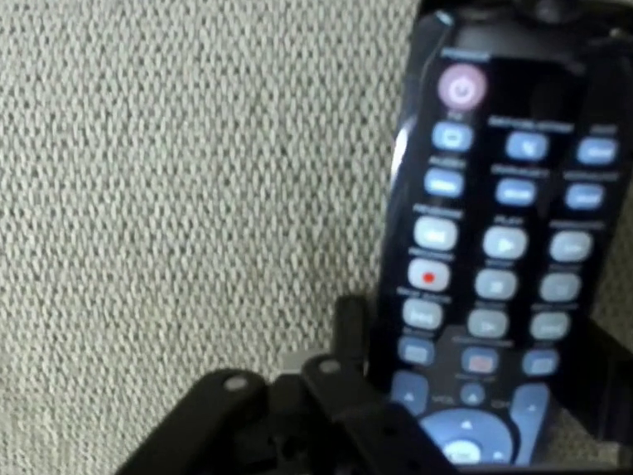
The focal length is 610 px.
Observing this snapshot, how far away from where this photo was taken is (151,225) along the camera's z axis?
0.538 ft

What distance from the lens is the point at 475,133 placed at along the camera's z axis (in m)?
0.119

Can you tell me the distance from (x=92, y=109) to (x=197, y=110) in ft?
0.093

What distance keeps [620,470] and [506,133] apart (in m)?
0.063

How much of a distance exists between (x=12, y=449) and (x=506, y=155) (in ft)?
0.572

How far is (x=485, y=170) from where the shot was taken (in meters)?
0.121

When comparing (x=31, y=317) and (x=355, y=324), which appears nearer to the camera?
(x=355, y=324)

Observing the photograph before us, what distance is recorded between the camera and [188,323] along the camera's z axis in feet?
0.555

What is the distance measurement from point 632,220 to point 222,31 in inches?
4.50

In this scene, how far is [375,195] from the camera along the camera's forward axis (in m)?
0.154

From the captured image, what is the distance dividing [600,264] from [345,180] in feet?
0.207

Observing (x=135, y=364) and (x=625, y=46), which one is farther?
(x=135, y=364)

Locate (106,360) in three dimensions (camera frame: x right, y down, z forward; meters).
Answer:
(-0.060, 0.035, 0.176)

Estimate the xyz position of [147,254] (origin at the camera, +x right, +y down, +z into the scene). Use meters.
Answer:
(-0.046, 0.005, 0.166)

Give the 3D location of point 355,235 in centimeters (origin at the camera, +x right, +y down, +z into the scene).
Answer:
(1.0, 0.0, 15.7)

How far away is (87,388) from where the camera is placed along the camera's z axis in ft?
0.592

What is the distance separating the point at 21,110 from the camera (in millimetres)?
166

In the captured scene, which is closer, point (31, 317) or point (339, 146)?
point (339, 146)

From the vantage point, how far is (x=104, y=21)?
0.165 m

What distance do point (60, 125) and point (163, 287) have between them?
5.0 centimetres

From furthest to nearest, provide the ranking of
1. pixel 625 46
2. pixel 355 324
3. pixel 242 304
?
pixel 242 304 > pixel 355 324 > pixel 625 46

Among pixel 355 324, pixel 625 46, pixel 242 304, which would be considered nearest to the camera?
pixel 625 46

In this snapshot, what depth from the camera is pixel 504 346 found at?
13.4 centimetres
